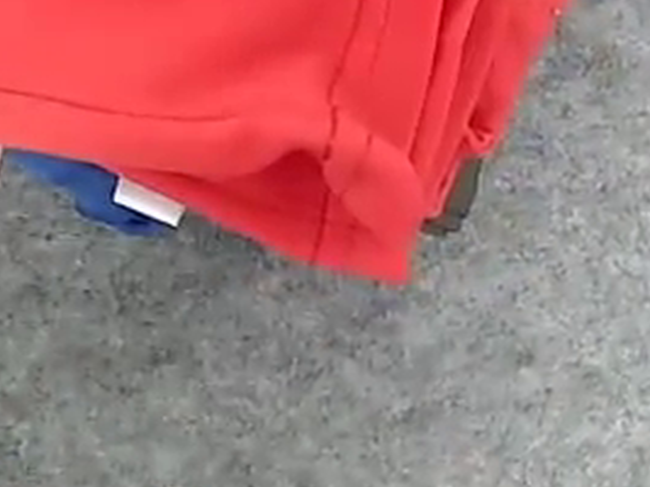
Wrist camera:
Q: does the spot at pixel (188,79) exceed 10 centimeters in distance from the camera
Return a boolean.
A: true
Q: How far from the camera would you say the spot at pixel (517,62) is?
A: 22.0 centimeters
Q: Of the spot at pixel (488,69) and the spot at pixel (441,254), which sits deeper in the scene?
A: the spot at pixel (441,254)
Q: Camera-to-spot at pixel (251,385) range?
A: 25.1 centimeters
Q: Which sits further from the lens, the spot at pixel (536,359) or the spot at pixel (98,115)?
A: the spot at pixel (536,359)
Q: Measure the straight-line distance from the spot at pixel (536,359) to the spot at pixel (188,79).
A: 11.8 centimeters
